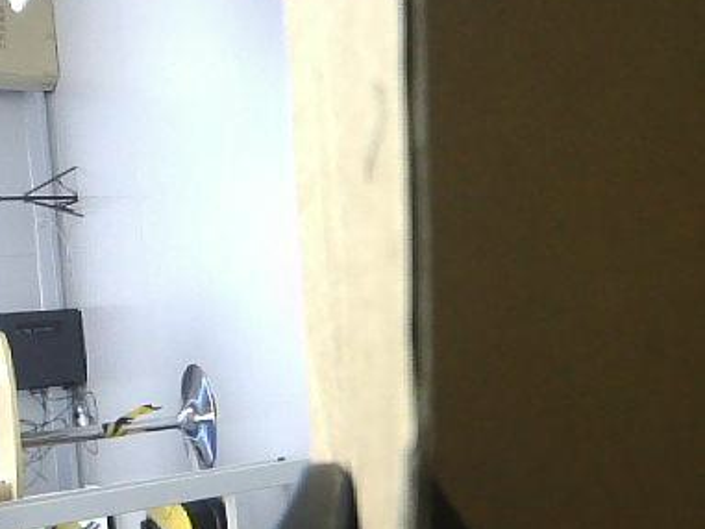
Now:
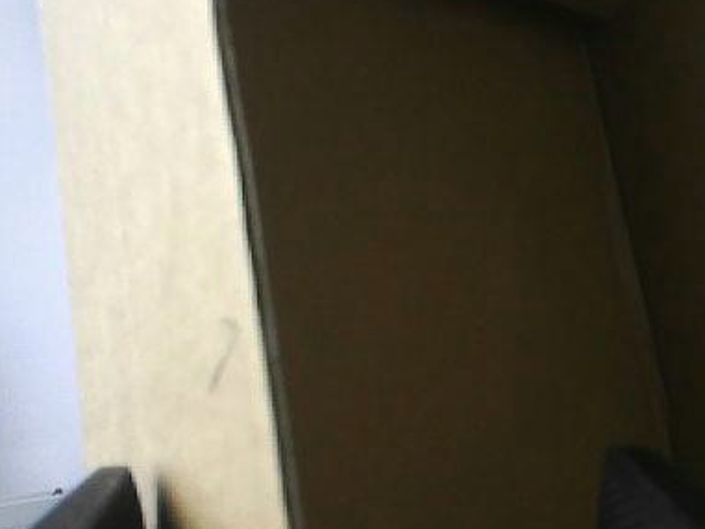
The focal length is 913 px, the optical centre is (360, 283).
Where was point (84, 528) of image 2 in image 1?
on the gripper
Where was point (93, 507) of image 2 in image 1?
on the gripper
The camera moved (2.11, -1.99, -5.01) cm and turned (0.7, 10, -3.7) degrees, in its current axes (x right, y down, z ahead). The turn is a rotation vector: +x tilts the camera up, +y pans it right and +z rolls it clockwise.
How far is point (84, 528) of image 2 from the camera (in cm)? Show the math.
Same point in image 1: it moves with the camera, so can't triangulate
Depth ≈ 9.7 cm
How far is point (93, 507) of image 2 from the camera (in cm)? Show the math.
Same point in image 1: it moves with the camera, so can't triangulate
Depth ≈ 10.1 cm
